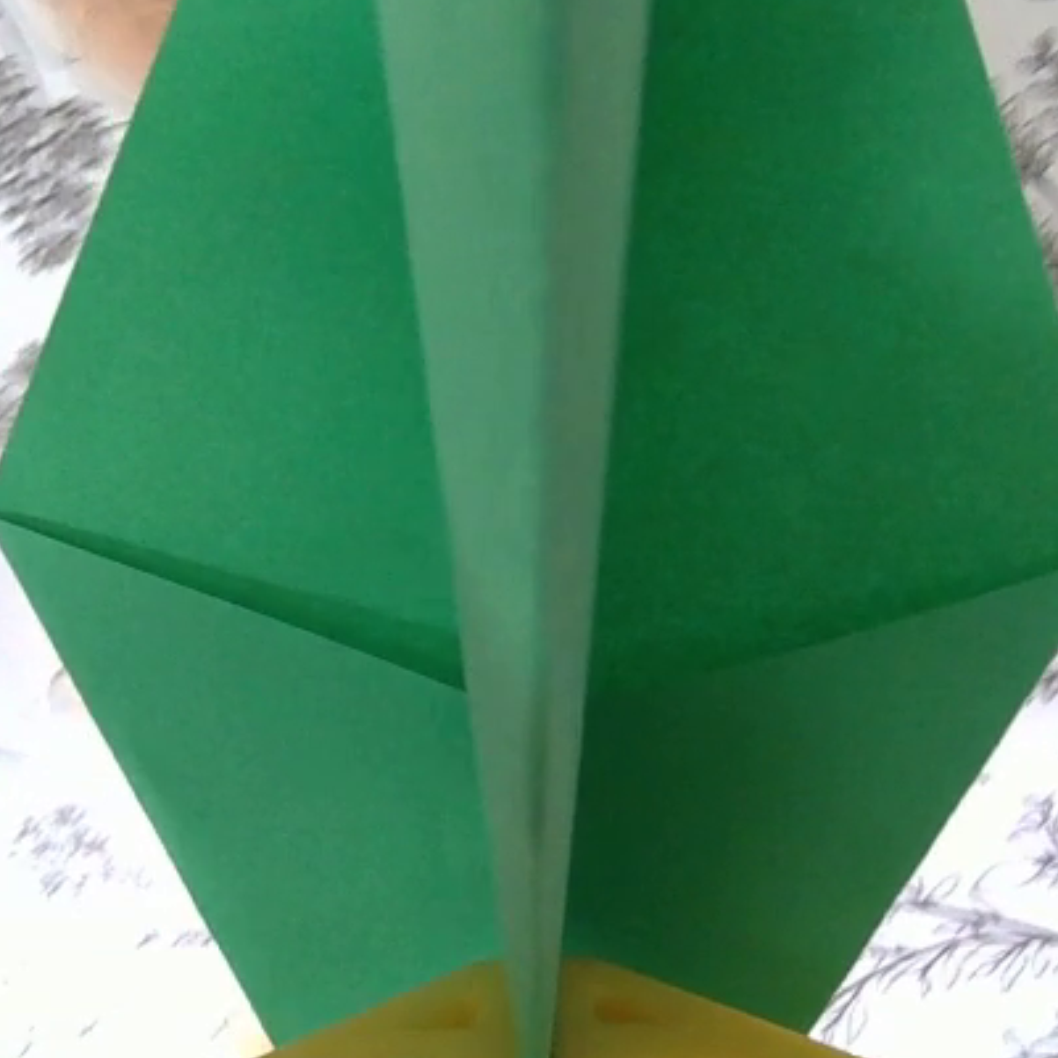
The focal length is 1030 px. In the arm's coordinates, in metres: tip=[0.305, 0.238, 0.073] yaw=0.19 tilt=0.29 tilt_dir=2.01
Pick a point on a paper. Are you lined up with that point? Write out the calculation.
Paper: pixel (658, 426)
Spot straight below the gripper: (558, 784)
Error right in the image: about 0.010 m
Error up in the image: about 0.051 m
Image right, in the arm's axes = (cos(yaw), sin(yaw)) = (cos(0.19), sin(0.19)) = (0.982, 0.189)
Image up, in the arm's axes = (-sin(yaw), cos(yaw)) = (-0.189, 0.982)
Move = error right * image right + error up * image up = 0.010 * (0.982, 0.189) + 0.051 * (-0.189, 0.982) = (0.000, 0.052) m
New position = tip + move = (0.305, 0.238) + (0.000, 0.052) = (0.305, 0.290) m
Distance to move = sqrt(0.000^2 + 0.052^2) = 0.052 m
Lined up (within 0.02 m)? 0.052 >= 0.02, so no
